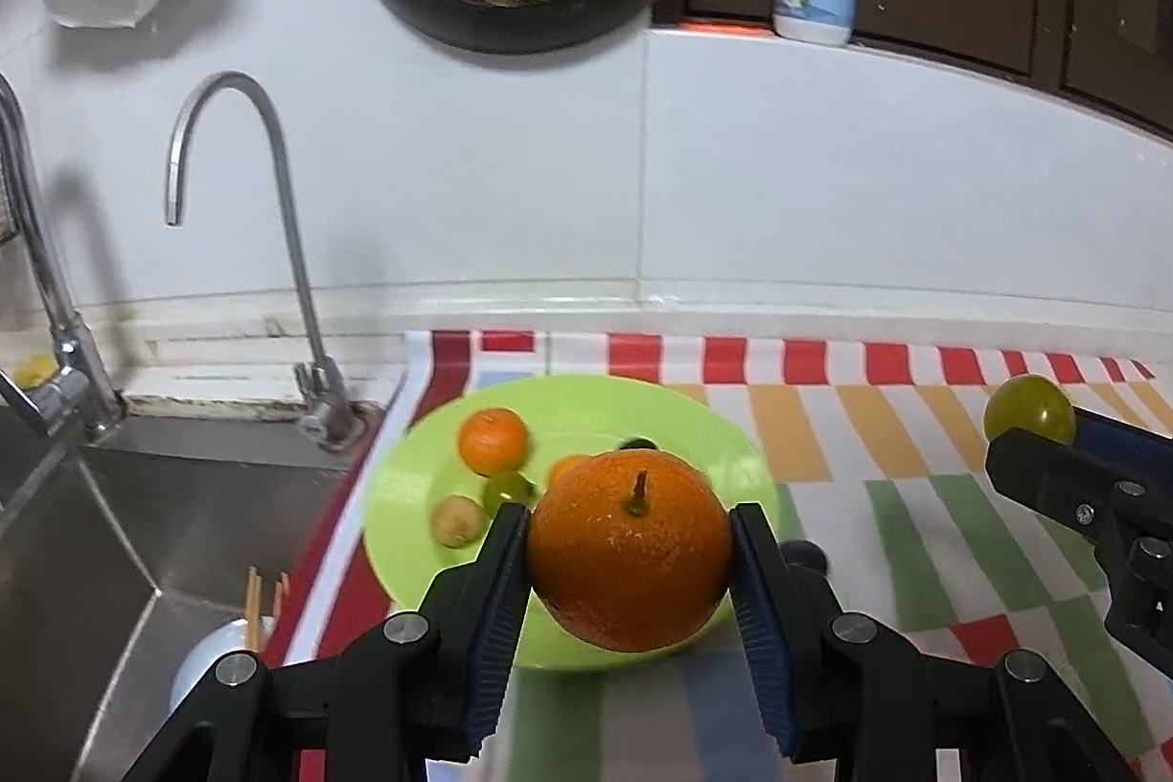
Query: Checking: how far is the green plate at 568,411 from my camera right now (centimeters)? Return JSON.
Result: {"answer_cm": 37.6}
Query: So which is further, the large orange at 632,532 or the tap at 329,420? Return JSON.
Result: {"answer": "tap"}
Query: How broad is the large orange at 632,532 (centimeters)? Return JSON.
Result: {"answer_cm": 3.6}
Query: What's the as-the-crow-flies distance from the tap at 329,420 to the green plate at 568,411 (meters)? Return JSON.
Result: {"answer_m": 0.162}
